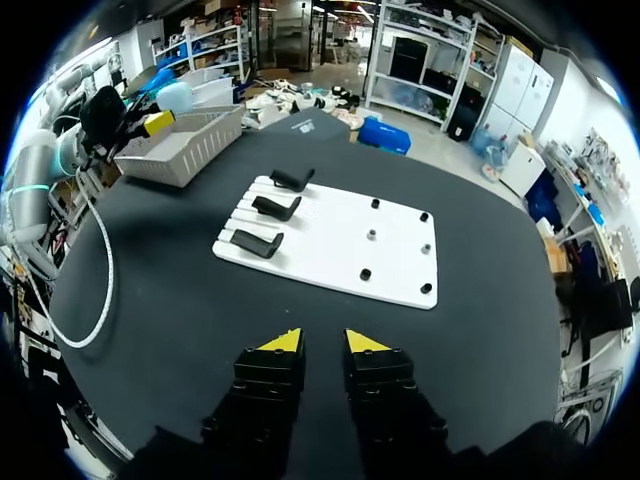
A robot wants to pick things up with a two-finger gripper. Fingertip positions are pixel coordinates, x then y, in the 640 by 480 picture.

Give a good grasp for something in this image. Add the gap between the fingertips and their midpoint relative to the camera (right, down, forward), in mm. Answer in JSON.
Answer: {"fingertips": [[272, 228], [281, 202]], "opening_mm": 48, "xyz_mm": [-65, -50, 280]}

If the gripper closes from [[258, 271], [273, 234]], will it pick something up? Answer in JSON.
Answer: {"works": true}

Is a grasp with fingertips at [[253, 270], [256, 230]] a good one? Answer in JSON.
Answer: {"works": true}

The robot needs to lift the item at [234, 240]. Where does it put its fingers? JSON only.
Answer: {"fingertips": [[251, 265], [263, 235]]}

